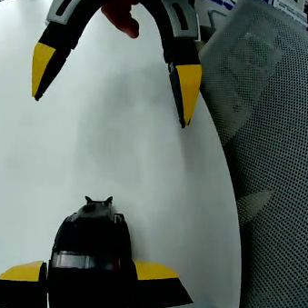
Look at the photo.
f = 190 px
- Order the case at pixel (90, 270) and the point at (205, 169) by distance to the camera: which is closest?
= case at pixel (90, 270)
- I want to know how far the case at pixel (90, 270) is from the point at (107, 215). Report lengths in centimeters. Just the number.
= 3.7
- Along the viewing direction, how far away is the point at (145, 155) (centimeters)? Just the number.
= 21.5
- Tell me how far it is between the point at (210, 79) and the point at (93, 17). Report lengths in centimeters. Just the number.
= 41.1
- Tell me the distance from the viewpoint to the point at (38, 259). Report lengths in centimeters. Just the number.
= 13.2
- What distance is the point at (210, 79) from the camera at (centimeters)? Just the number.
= 31.6
